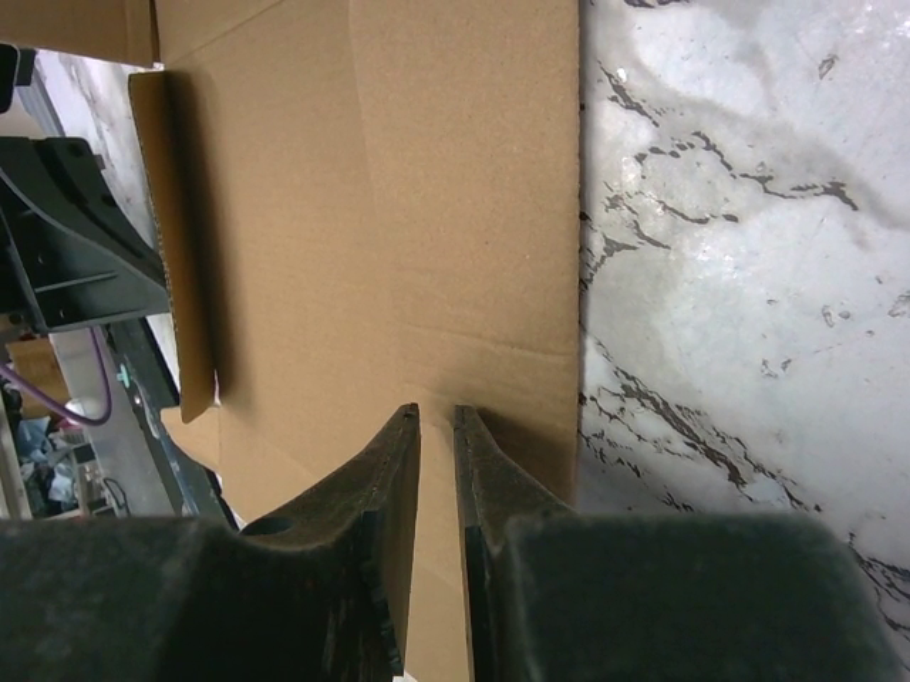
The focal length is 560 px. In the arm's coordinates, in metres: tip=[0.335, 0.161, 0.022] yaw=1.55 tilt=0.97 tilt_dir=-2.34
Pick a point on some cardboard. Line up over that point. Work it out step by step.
Cardboard: at (364, 195)
Spot straight below the gripper: (467, 406)
Gap right in the picture: about -0.041 m
Gap up in the picture: about 0.057 m
Picture right, in the arm's axes = (cos(yaw), sin(yaw)) = (cos(1.55), sin(1.55)) = (0.021, 1.000)
Picture up, in the arm's axes = (-sin(yaw), cos(yaw)) = (-1.000, 0.021)
Move = gap right * picture right + gap up * picture up = -0.041 * (0.021, 1.000) + 0.057 * (-1.000, 0.021) = (-0.058, -0.040) m
Goal = tip + move = (0.335, 0.161) + (-0.058, -0.040) = (0.277, 0.121) m
Length of the move = sqrt((-0.058)^2 + (-0.040)^2) = 0.070 m
Lined up before the move (within 0.02 m)? 0.070 >= 0.02, so no
